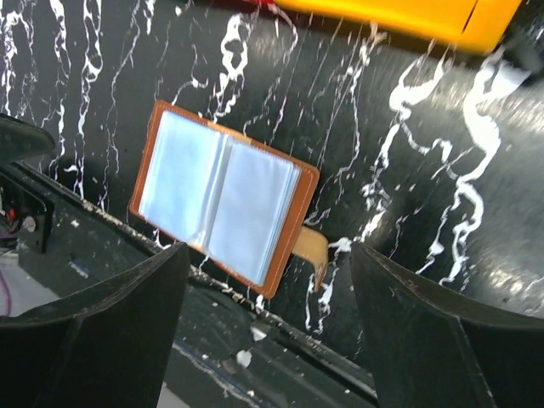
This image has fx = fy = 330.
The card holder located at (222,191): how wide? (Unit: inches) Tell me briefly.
The real width of the card holder located at (222,191) is roughly 3.8 inches.
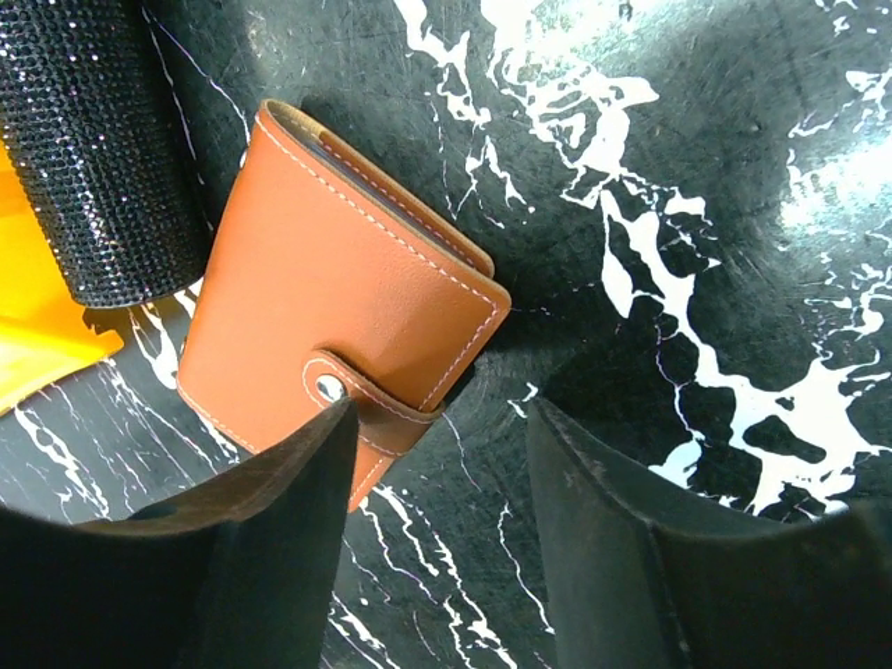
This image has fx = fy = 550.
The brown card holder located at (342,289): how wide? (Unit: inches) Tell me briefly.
The real width of the brown card holder located at (342,289) is roughly 3.0 inches.
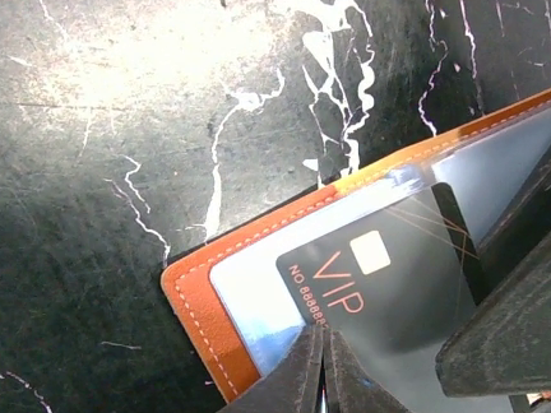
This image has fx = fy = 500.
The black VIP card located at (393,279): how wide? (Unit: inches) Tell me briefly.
The real width of the black VIP card located at (393,279) is roughly 2.2 inches.
